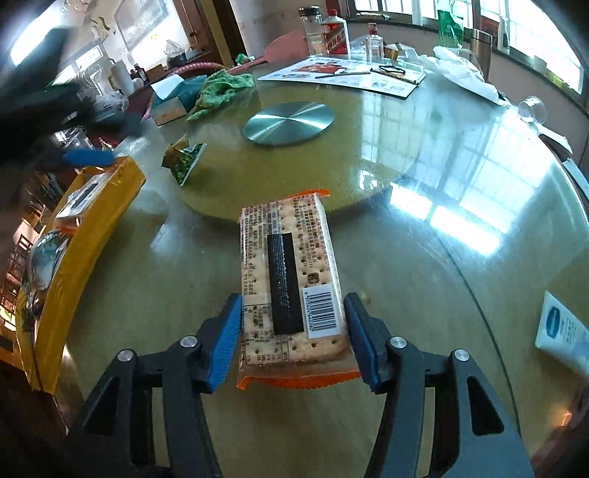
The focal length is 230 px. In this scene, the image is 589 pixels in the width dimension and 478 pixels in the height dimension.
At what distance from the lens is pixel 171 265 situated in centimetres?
20.3

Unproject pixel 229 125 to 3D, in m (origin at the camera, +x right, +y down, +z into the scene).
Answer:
(-0.093, -0.175, 0.294)

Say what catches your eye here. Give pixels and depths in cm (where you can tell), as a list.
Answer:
- white tube (563, 331)
- printed sheet (367, 82): 30.8 cm
- glass (531, 109)
- yellow box (92, 220)
- cracker packet (290, 279): 11.8 cm
- round green turntable (368, 146): 21.4 cm

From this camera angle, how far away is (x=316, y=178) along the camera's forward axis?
0.658 feet

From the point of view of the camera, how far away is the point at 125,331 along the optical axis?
17.2 cm

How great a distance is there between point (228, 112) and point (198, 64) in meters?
1.287

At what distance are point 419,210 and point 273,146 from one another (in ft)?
0.549

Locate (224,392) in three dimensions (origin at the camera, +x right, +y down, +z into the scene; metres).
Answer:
(-0.049, 0.109, 0.134)

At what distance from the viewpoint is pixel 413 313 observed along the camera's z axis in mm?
138

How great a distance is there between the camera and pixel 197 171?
245mm

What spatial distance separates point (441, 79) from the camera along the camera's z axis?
31.2cm

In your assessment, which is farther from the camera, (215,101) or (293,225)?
(215,101)

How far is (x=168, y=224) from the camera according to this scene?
0.767 ft

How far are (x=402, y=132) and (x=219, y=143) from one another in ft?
0.754

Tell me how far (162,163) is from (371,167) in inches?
8.91

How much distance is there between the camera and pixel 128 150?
36.7cm

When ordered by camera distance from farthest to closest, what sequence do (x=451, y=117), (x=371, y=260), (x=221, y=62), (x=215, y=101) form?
1. (x=221, y=62)
2. (x=215, y=101)
3. (x=451, y=117)
4. (x=371, y=260)

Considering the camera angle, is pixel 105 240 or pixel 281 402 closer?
pixel 281 402
